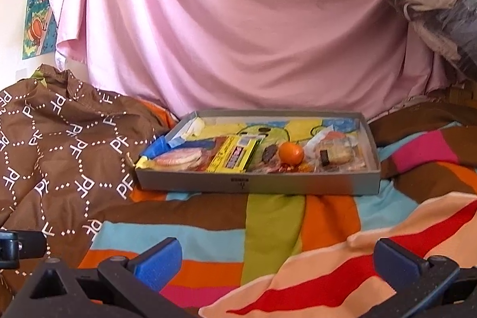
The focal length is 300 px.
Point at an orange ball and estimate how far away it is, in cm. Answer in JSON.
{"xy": [290, 153], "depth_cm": 40.6}
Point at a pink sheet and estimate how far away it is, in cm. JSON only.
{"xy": [235, 9], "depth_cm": 59.8}
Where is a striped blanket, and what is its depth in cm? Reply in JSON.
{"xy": [275, 223], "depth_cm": 35.5}
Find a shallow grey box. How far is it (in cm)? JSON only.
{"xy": [259, 185], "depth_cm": 39.0}
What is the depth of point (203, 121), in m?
0.619
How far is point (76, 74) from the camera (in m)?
0.650
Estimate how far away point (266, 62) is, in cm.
61.0
